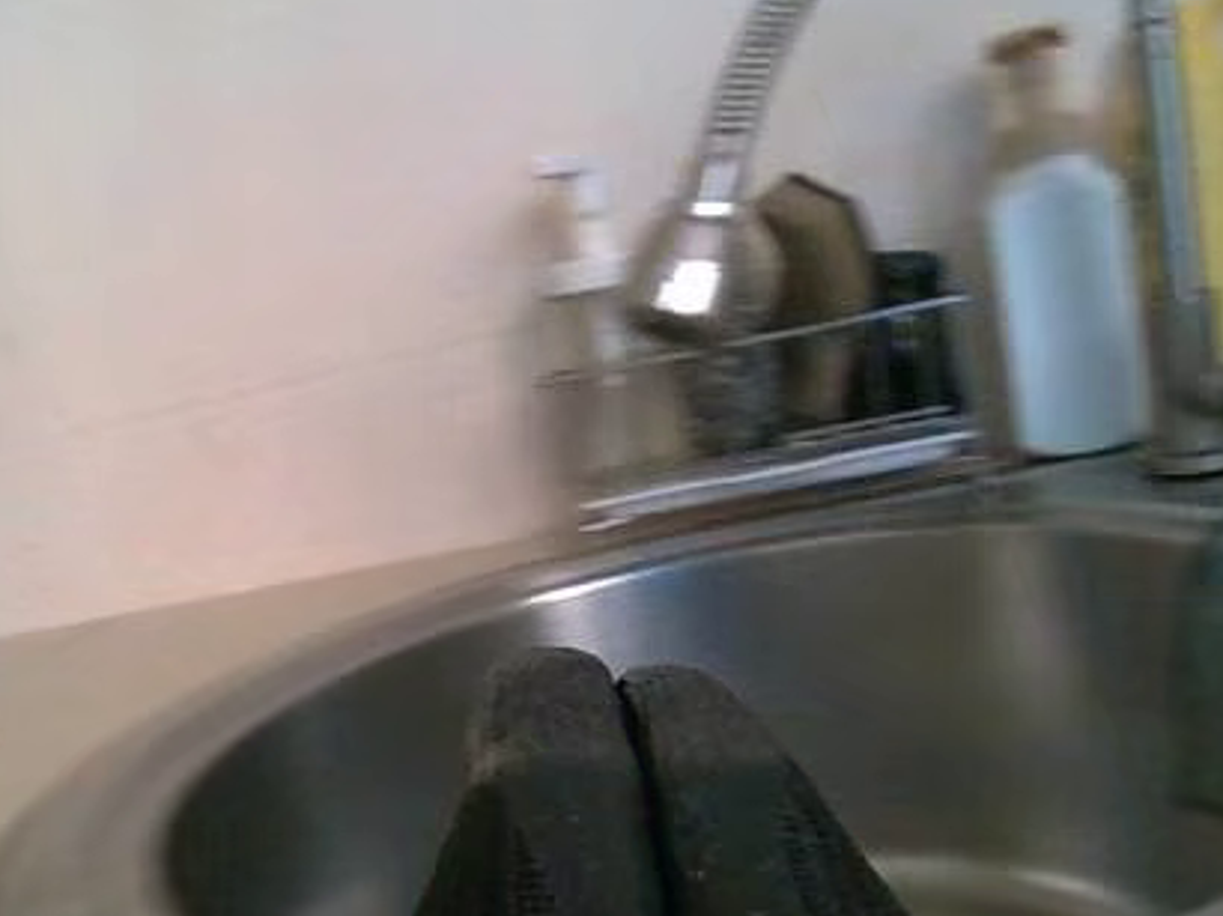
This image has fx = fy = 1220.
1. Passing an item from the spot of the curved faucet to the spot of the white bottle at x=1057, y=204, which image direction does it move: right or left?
Right.
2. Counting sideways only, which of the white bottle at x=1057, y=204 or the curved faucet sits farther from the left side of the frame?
The white bottle.
